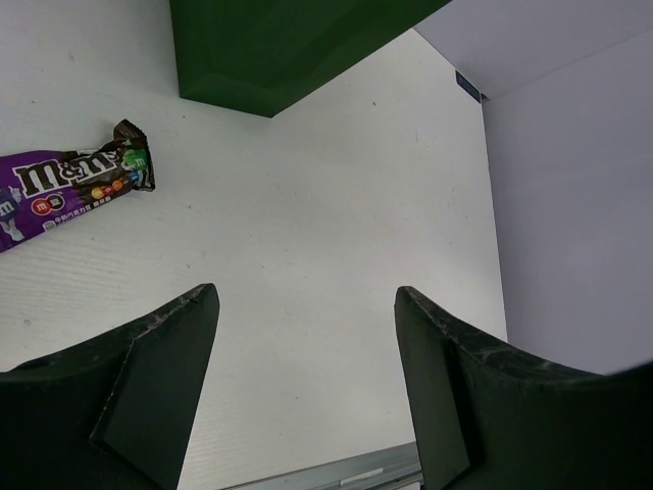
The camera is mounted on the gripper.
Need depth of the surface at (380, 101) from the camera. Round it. Approx. 0.62 metres
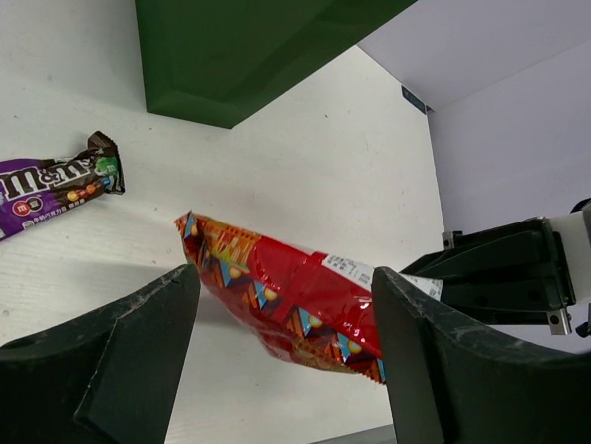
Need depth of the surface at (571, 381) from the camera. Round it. Approx. 0.04 metres
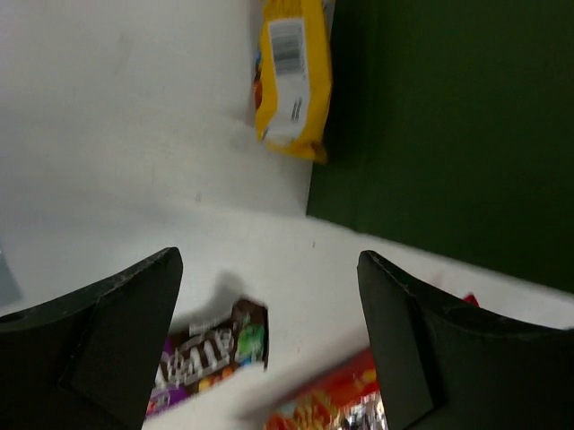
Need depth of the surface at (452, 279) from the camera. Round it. Approx. 0.36 metres
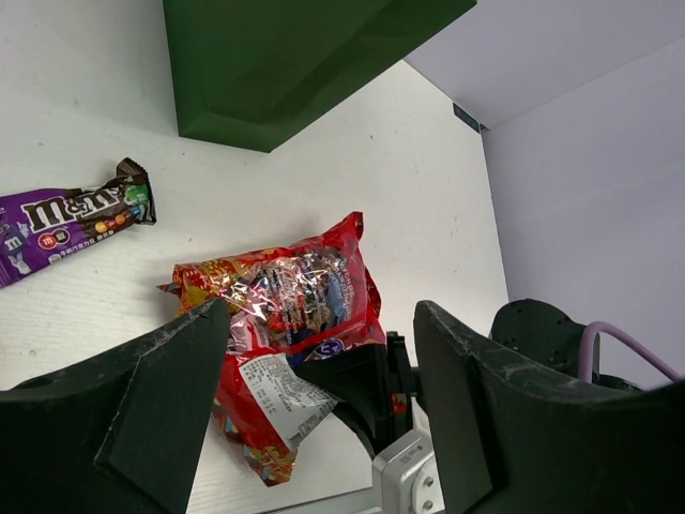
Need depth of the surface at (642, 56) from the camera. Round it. Approx. 0.79 metres
